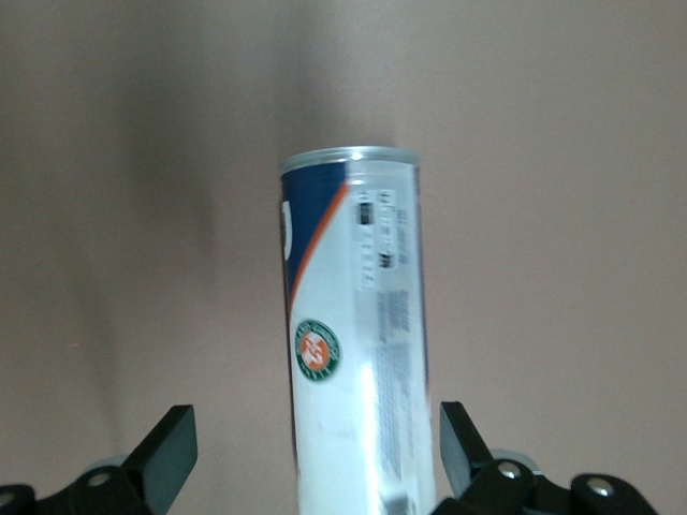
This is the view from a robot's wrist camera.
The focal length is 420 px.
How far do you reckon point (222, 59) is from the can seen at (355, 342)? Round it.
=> About 20 cm.
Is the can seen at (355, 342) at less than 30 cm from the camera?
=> Yes.
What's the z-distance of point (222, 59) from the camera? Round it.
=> I'd estimate 26 cm.
